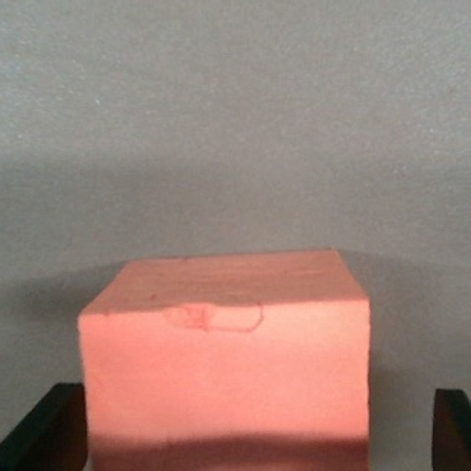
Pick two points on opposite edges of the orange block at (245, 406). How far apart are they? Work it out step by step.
Actual span ≈ 5.8 cm
Endpoints: (87, 410), (370, 403)
Span in pixels = √((370 − 87)² + (410 − 403)²) = 283 px
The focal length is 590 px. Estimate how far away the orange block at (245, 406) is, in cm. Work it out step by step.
Distance = focal length × actual span / span in pixels = 590 × 5.8 / 283 = 12.1 cm
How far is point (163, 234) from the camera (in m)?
0.173
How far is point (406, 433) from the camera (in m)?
0.184
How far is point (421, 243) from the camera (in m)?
0.177
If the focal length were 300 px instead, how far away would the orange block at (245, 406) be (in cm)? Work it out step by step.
Distance = focal length × actual span / span in pixels = 300 × 5.8 / 283 = 6.1 cm
